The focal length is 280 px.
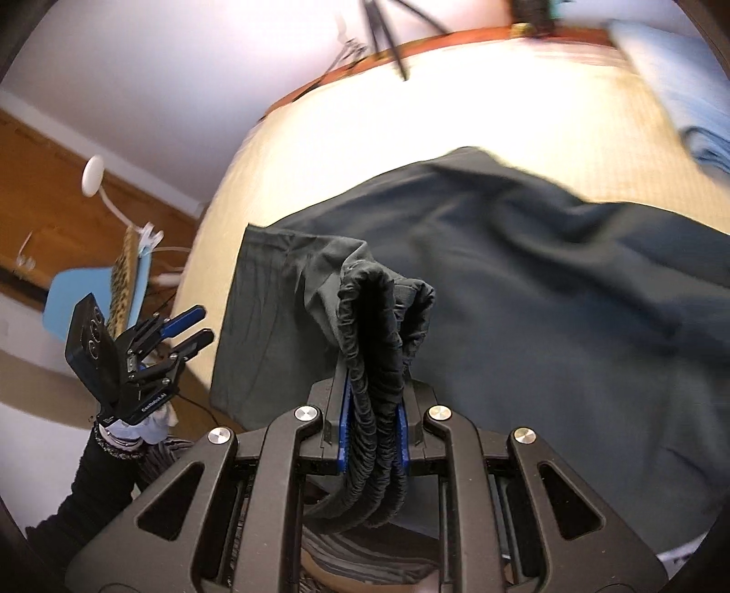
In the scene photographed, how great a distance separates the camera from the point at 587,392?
0.396 feet

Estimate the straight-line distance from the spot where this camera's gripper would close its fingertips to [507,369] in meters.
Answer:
0.091

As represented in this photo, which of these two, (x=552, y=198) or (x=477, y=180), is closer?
(x=552, y=198)

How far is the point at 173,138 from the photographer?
787 millimetres

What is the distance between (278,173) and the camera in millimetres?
399

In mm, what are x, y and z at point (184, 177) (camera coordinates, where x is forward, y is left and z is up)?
(1149, 943, 594)

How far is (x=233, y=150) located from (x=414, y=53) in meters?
0.811

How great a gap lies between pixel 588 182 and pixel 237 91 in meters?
0.780

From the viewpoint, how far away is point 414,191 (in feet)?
0.726

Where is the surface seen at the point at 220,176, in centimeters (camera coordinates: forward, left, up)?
(111.5, 68.4, 54.0)

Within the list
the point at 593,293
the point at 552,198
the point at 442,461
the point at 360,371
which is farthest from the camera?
the point at 552,198

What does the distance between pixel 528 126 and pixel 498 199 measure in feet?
0.343

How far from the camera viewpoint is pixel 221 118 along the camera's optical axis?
66.8cm

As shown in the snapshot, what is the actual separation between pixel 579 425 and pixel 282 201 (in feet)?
1.333

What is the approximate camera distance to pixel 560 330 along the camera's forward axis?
143 mm

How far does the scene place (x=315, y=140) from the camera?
366mm

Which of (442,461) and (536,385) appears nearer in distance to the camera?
(442,461)

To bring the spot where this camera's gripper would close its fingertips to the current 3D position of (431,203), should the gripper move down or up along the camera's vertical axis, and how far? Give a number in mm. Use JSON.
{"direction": "up", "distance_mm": 107}

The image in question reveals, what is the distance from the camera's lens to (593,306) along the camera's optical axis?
0.431 feet

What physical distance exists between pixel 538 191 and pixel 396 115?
0.682ft

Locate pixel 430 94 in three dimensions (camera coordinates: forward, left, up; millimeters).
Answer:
(268, -77, 235)

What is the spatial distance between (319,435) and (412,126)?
307 millimetres

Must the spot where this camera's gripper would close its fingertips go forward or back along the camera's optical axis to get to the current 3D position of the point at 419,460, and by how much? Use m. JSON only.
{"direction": "back", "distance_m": 0.066}

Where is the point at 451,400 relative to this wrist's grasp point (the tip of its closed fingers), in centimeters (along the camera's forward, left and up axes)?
(3.3, -5.3, -3.2)

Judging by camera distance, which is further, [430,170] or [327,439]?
[430,170]

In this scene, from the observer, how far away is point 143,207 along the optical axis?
1211 mm

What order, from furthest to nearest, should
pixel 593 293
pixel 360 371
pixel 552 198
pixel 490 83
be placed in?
pixel 490 83 → pixel 552 198 → pixel 593 293 → pixel 360 371
